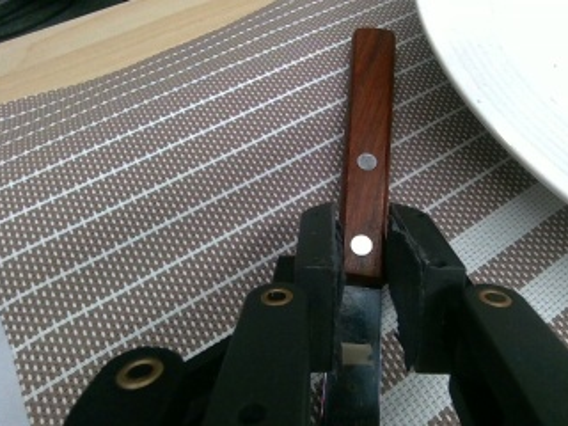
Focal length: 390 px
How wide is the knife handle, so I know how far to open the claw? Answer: I'd say 1.2 centimeters.
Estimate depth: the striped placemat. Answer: 12.3 centimeters.
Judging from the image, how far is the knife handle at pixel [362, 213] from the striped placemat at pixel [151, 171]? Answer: It comes to 7.1 centimeters.
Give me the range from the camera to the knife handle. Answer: Depth: 9.7 centimeters.
